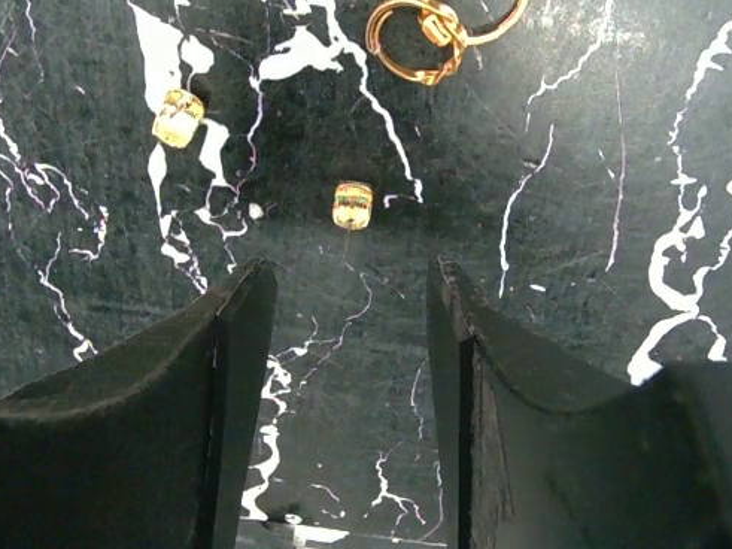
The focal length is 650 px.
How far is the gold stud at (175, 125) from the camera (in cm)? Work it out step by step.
Real size ≈ 1.4 cm
Endpoints: (166, 144), (191, 94)
Apparent size = sqrt((191 - 166)^2 + (144 - 94)^2) = 56 px
Distance = focal length * real size / apparent size = 650 * 1.4 / 56 = 16.2 cm
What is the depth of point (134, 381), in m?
0.08
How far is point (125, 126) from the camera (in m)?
0.16
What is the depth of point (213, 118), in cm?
15.6
